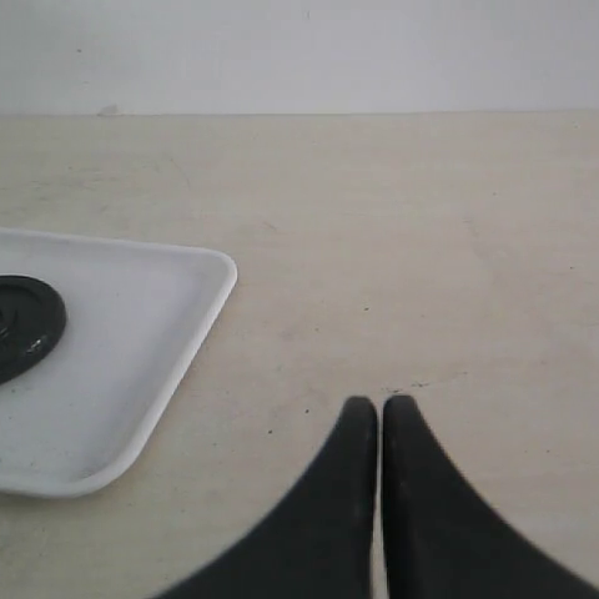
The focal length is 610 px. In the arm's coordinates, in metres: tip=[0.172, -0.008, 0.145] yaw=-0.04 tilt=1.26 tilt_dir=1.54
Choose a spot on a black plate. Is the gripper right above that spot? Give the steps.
Black plate: pixel (20, 327)
Where the gripper would land: below the picture
Offset right in the picture ~ -0.208 m
Offset up in the picture ~ 0.185 m
Picture right, in the arm's axes = (cos(yaw), sin(yaw)) = (cos(-0.04), sin(-0.04)) = (0.999, -0.040)
Picture up, in the arm's axes = (-sin(yaw), cos(yaw)) = (0.040, 0.999)
Move = offset right * picture right + offset up * picture up = -0.208 * (0.999, -0.040) + 0.185 * (0.040, 0.999) = (-0.200, 0.193) m
Target = tip + move = (0.172, -0.008) + (-0.200, 0.193) = (-0.028, 0.185) m
Length of the move = sqrt((-0.200)**2 + 0.193**2) = 0.278 m
Lined up (within 0.02 m)? 0.278 >= 0.02, so no
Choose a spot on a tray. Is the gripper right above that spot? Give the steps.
Tray: pixel (140, 337)
Where the gripper would land: below the picture
Offset right in the picture ~ -0.146 m
Offset up in the picture ~ 0.192 m
Picture right, in the arm's axes = (cos(yaw), sin(yaw)) = (cos(-0.04), sin(-0.04)) = (0.999, -0.040)
Picture up, in the arm's axes = (-sin(yaw), cos(yaw)) = (0.040, 0.999)
Move = offset right * picture right + offset up * picture up = -0.146 * (0.999, -0.040) + 0.192 * (0.040, 0.999) = (-0.138, 0.198) m
Target = tip + move = (0.172, -0.008) + (-0.138, 0.198) = (0.034, 0.190) m
Length of the move = sqrt((-0.138)**2 + 0.198**2) = 0.241 m
Lined up (within 0.02 m)? 0.241 >= 0.02, so no
